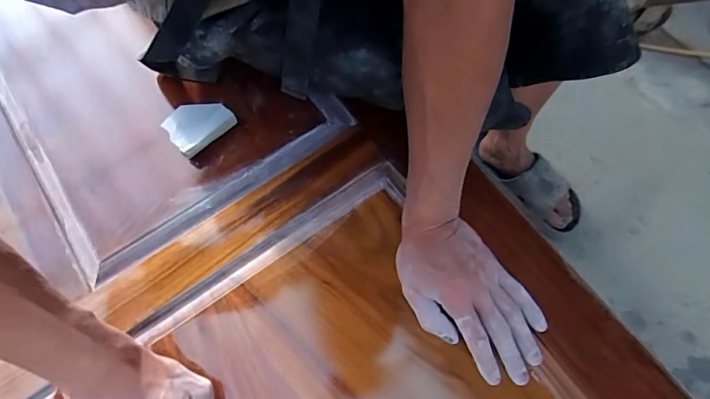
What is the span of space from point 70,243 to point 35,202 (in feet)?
0.23

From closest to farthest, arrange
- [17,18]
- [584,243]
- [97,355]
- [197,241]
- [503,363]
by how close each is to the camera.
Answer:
[97,355]
[503,363]
[197,241]
[17,18]
[584,243]

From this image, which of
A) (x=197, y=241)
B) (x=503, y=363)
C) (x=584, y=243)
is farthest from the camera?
(x=584, y=243)

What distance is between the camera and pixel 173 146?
20.14 inches

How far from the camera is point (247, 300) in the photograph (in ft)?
1.48

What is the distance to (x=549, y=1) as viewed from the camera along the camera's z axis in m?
0.50

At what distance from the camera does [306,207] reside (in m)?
0.49

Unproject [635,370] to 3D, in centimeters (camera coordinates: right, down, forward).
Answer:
(26.4, 16.1, 41.4)

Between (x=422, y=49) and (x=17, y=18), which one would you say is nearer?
(x=422, y=49)

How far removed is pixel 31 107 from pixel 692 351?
1.09 metres

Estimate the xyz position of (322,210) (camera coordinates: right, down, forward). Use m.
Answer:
(-0.036, 0.012, 0.489)

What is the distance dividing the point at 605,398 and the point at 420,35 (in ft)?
1.20

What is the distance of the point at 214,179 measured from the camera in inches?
19.88

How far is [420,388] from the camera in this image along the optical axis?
0.42 m

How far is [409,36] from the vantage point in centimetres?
33.7

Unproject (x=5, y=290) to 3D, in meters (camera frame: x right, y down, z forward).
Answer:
(-0.248, 0.064, 0.315)

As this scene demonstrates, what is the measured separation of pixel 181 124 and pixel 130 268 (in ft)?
0.55

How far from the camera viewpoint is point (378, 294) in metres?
0.45

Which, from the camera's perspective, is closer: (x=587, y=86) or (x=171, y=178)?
(x=171, y=178)

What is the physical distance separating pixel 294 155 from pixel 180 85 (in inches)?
6.76

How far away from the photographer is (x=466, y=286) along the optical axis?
0.41m

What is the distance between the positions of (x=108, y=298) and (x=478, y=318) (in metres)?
0.37

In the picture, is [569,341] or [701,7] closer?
[569,341]
